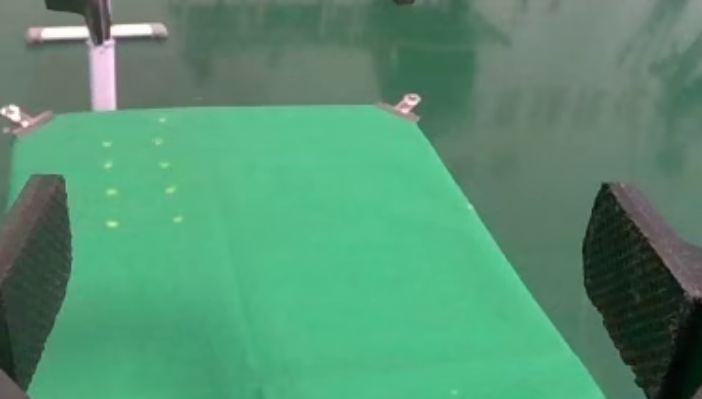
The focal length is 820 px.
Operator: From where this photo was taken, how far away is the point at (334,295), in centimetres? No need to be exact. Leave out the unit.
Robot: 96
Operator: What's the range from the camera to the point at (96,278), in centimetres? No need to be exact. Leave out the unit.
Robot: 96
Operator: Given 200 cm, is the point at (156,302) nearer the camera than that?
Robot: Yes.
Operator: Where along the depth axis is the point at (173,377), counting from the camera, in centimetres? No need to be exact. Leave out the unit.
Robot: 84
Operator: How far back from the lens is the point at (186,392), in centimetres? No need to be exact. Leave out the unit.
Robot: 83
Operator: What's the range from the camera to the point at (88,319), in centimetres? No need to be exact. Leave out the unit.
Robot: 90
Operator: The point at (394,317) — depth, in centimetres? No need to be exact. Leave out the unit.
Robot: 93
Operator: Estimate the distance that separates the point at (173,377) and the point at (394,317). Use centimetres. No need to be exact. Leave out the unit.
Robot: 25
